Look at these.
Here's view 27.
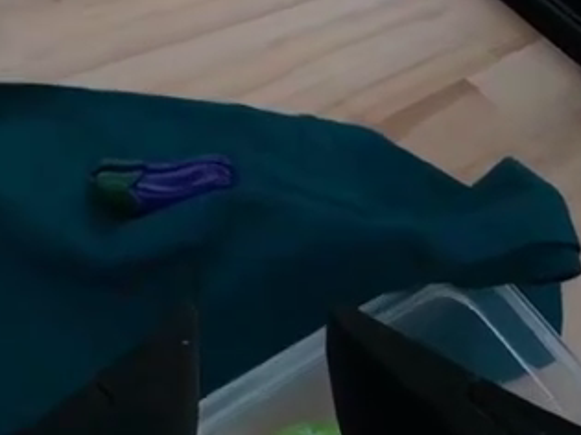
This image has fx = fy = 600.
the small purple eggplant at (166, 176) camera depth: 11.6in.
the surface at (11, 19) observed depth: 14.1in.
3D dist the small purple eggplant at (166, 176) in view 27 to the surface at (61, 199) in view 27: 2.1in.
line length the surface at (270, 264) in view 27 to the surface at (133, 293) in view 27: 2.7in.
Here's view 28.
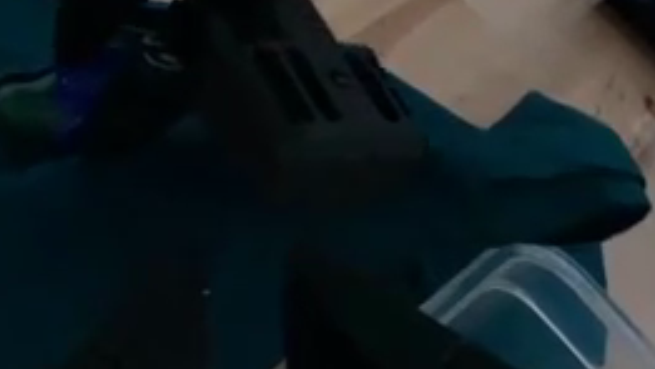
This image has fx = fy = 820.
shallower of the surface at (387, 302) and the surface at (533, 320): The surface at (387, 302).
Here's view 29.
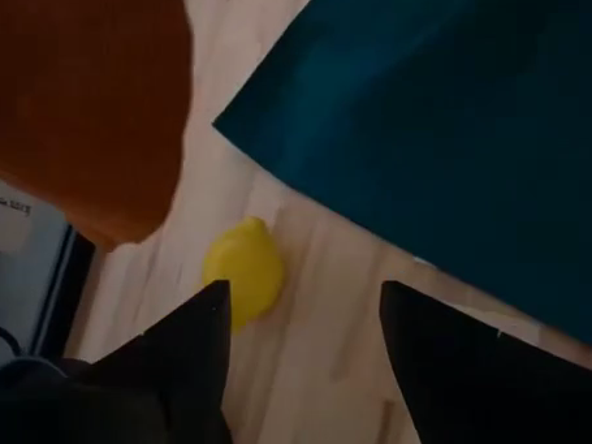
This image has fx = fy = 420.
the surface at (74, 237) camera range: 12.4in.
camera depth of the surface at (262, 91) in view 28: 7.1in.
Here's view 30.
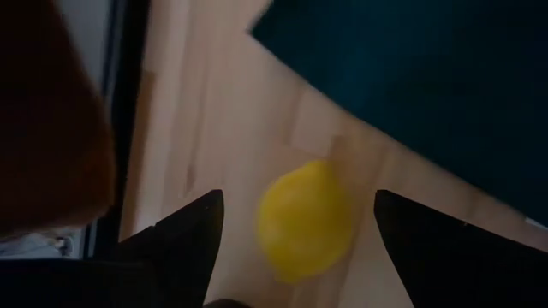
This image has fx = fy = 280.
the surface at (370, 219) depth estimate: 5.4in.
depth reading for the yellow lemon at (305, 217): 4.6in.
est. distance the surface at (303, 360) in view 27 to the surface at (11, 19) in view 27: 11.4in.
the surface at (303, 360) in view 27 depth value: 8.5in.
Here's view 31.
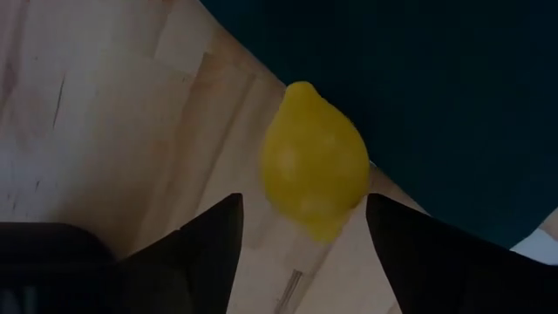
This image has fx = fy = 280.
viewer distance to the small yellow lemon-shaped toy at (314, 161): 4.1in.
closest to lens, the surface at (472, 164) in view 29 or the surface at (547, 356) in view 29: The surface at (547, 356) in view 29.
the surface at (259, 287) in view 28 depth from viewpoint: 11.3in.
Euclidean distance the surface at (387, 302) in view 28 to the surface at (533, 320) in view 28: 8.2in.
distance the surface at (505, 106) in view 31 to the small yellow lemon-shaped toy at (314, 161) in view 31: 3.5in.
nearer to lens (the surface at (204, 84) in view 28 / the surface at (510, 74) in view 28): The surface at (204, 84) in view 28.
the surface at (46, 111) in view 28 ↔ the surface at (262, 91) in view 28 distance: 4.2in.
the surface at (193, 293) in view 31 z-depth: 2.4in.
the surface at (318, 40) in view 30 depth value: 5.5in.
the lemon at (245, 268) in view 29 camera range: 8.4in.
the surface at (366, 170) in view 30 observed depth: 5.4in.
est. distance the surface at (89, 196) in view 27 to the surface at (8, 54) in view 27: 4.8in.
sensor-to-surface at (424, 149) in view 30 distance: 4.8in.
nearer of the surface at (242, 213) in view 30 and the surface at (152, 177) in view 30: The surface at (242, 213) in view 30.
